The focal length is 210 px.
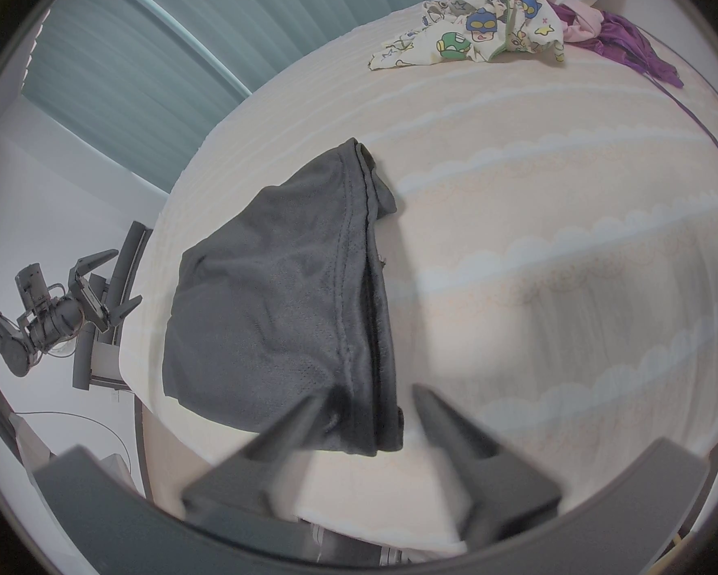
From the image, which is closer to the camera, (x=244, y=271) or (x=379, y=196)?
(x=379, y=196)

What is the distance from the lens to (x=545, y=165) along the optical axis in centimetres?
9.6

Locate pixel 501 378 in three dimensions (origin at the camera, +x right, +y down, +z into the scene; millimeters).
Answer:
(67, 43, 83)

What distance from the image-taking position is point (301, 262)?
175mm

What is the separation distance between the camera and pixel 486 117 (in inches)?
4.94

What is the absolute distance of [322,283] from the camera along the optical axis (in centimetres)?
15.7

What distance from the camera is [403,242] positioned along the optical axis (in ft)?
0.425

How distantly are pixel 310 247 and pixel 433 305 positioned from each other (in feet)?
0.378

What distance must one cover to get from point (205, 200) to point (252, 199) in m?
0.235

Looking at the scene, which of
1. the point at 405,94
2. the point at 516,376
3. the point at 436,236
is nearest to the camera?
the point at 516,376

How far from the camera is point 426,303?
4.39 inches

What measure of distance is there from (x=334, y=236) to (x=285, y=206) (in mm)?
86

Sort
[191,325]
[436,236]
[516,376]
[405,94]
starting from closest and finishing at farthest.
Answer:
[516,376] < [436,236] < [405,94] < [191,325]

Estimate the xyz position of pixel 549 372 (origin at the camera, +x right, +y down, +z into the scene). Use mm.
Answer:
(88, 40, 72)

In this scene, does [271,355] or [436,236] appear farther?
[271,355]

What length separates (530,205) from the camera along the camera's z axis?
0.097 metres

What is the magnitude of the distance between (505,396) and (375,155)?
0.642ft

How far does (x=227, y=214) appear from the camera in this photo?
0.277 meters

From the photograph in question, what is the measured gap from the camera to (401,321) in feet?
0.378

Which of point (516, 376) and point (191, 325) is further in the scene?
point (191, 325)

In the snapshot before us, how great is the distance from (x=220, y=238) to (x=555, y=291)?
1.119ft

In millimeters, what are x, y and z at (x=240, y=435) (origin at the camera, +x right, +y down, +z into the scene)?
(-117, 146, 166)

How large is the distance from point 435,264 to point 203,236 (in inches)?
14.43
